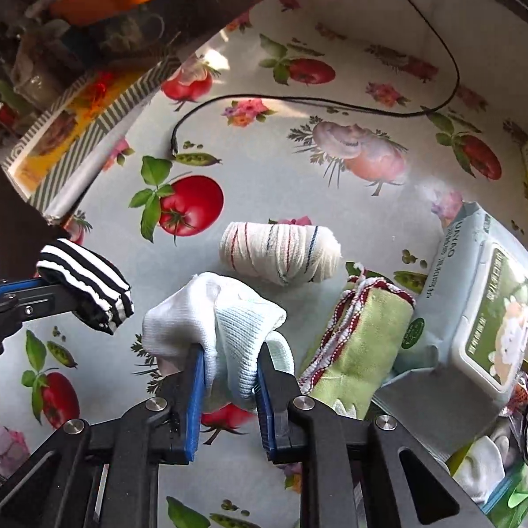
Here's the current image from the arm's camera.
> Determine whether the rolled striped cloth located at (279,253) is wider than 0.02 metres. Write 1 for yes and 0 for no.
1
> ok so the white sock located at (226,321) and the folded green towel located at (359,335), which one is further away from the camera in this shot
It would be the folded green towel.
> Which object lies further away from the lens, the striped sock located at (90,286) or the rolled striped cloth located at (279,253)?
Looks like the rolled striped cloth.
